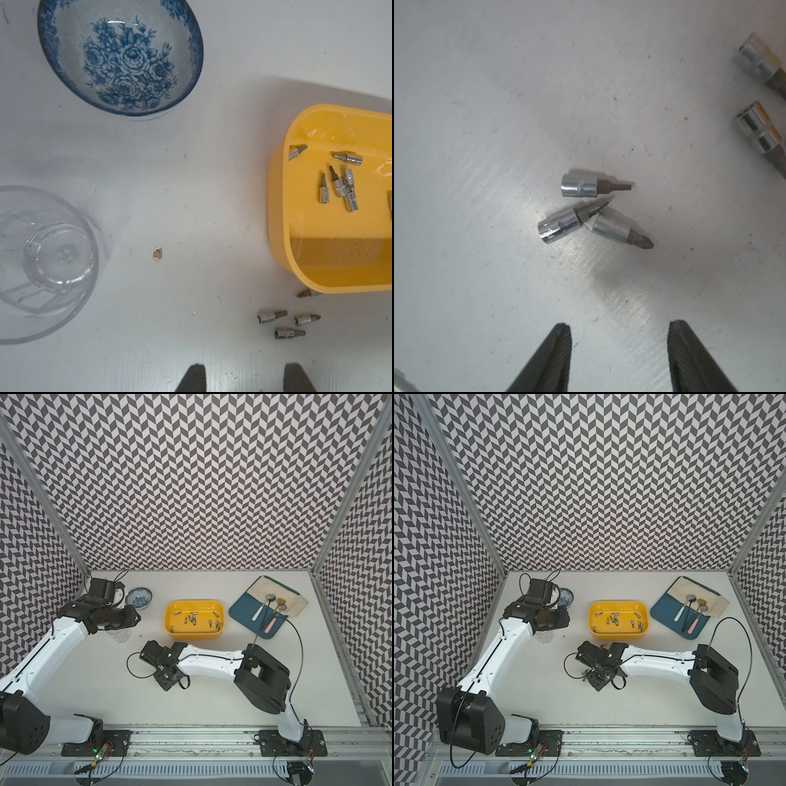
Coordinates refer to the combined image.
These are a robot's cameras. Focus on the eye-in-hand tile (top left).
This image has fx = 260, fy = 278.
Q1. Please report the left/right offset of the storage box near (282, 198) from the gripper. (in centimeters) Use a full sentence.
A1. I need to move sideways to line up with the storage box near (282, 198), and the move is 5.4 cm to the right.

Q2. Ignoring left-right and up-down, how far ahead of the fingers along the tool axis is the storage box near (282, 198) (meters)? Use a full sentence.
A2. Along where the gripper points, the separation between its tips and the storage box near (282, 198) is 0.153 m.

